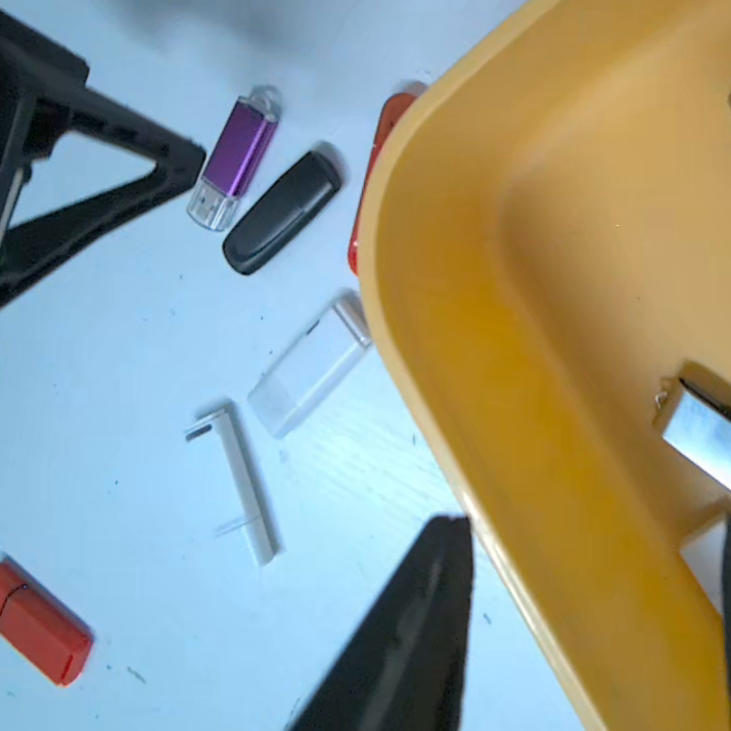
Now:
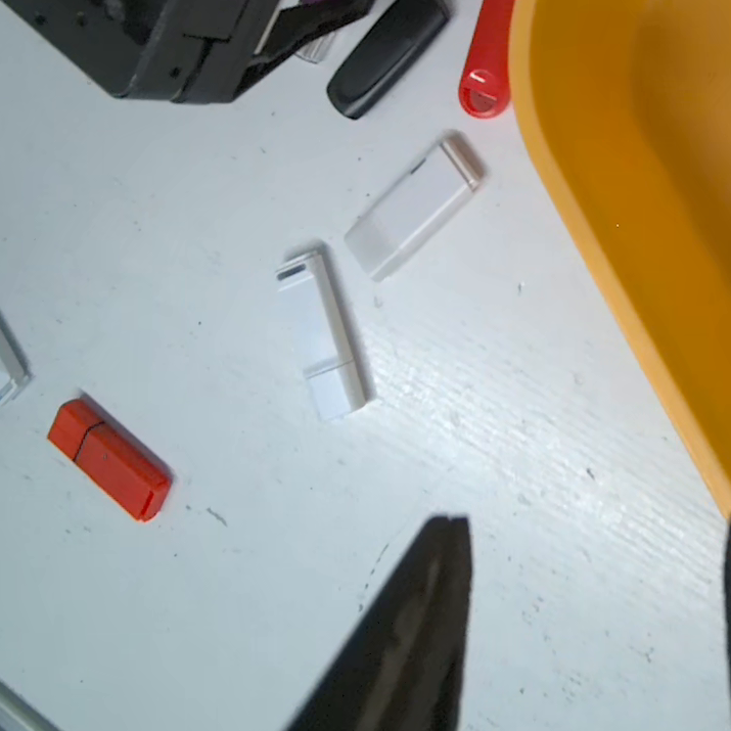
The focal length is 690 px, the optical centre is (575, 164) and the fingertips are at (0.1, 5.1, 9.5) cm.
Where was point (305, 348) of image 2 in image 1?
[215, 505]
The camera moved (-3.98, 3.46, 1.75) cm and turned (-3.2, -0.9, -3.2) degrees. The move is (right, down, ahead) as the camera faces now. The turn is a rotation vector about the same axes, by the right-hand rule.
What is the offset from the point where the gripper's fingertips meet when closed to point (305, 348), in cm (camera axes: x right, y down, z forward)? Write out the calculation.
Match in image 1: (215, 505)
Lens distortion: small, but non-square pixels can throw off triangulation
Estimated depth ≈ 24.6 cm
Right of the camera ≈ -9.7 cm
Down from the camera ≈ 6.1 cm
From the fingertips = (right, down, depth) − fingertips = (-9.7, 6.1, 24.6) − (0.1, 5.1, 9.5) = (-9.8, 1.0, 15.1) cm
Between the fingers? no
